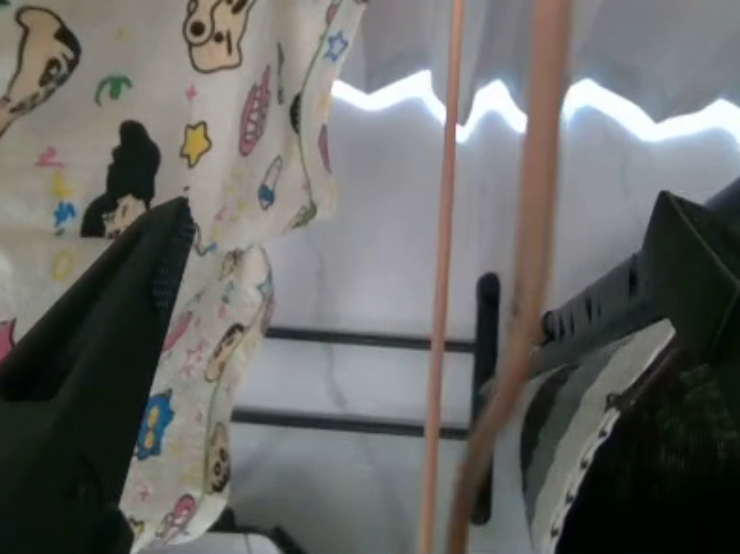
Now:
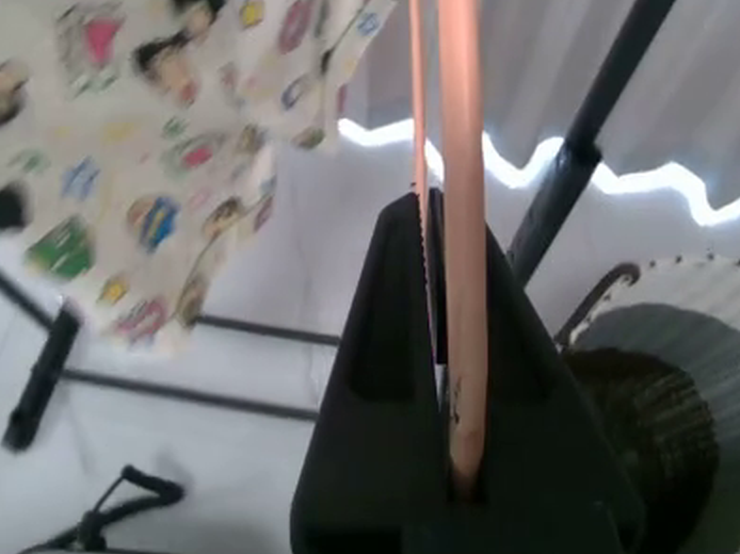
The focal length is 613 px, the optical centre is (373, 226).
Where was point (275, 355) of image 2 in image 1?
[295, 358]
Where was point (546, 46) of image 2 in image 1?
out of view
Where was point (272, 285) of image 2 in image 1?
[283, 281]
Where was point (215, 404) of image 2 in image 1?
[237, 417]
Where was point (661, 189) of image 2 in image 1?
[708, 128]
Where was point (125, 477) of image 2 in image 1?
hidden
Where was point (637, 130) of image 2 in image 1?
[683, 70]
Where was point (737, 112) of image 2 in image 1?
out of view
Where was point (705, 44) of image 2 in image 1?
out of view
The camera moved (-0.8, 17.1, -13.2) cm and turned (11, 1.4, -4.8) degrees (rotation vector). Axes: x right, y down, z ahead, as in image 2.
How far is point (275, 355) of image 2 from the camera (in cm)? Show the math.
Match in image 1: (295, 358)
Lens distortion: small
With the camera's turn undone = (295, 358) rotated by (-11, -1.4, 4.8) degrees = (258, 480)
Disparity in y = 480 − 355 = 125 px
Pixels from centre = 480 − 226 = 254 px
Depth = (focal length × move down − pixels from centre × move ahead) ÷ disparity = (613 × 17.1 − 254 × (-13.2)) ÷ 125 = (10482.3 − (-3352.8)) ÷ 125 = 13835.1 ÷ 125 = 110.7 cm
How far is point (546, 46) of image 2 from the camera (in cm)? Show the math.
Match in image 1: out of view, so can't triangulate
Depth by eye ≈ 106.7 cm
